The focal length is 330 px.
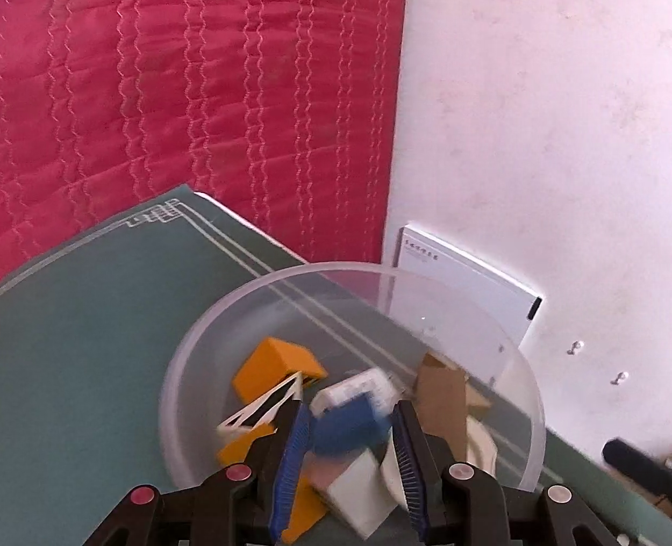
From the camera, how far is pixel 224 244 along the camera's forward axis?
344mm

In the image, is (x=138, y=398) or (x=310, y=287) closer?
(x=138, y=398)

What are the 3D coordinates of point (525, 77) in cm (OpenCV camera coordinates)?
(36.2, -41.0, 49.9)

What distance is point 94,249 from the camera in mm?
340

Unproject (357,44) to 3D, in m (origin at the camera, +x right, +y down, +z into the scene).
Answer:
(0.036, -0.466, 0.554)

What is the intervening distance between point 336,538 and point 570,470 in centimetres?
16.2

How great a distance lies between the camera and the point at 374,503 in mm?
135

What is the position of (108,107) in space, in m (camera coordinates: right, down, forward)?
(-0.308, -0.239, 0.334)

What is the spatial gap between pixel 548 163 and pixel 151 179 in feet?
2.311

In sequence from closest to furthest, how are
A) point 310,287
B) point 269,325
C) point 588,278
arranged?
point 269,325
point 310,287
point 588,278

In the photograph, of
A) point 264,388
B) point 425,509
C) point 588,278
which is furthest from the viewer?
point 588,278

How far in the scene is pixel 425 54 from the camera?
0.627 meters

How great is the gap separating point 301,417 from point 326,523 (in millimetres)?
82

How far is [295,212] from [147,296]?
1.348 ft

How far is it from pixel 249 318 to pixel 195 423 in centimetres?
8.7

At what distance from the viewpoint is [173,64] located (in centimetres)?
36.7

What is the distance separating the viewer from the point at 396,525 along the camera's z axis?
13.3 centimetres

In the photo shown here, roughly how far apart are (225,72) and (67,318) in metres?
0.406

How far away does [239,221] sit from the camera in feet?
1.274

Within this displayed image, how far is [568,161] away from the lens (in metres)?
0.506

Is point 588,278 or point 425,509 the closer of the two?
point 425,509

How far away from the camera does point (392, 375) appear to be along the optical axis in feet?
0.711

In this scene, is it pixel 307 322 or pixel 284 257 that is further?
pixel 284 257
